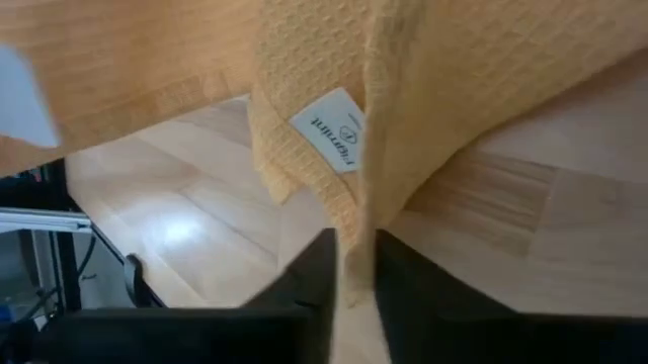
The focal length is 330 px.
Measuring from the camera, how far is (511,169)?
0.090 m

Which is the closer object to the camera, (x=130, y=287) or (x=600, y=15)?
(x=600, y=15)

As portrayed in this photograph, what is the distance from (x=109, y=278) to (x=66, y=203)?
16.1 cm

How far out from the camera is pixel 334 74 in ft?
0.324

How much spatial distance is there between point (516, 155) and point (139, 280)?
1.091ft

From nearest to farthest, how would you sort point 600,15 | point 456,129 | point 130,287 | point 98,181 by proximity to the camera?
point 600,15 → point 456,129 → point 130,287 → point 98,181

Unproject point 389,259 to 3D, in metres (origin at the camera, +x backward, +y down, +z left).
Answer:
(-0.082, 0.019, -0.016)

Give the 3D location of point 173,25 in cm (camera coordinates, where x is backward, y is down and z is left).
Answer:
(-11.7, -5.7, 5.5)

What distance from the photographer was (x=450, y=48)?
0.085 m

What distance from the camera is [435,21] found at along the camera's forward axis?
0.084 m

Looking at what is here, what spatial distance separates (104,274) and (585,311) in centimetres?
48.1

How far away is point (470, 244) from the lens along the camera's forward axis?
0.101 metres

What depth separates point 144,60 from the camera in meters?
0.114

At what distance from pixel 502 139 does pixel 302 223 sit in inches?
3.54

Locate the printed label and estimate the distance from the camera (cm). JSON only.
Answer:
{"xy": [332, 131], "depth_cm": 10.5}

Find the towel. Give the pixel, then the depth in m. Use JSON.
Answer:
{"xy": [406, 111], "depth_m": 0.094}

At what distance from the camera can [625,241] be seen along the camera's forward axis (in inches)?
3.00

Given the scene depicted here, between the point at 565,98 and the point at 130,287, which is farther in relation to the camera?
the point at 130,287

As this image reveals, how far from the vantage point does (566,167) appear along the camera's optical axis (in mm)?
82
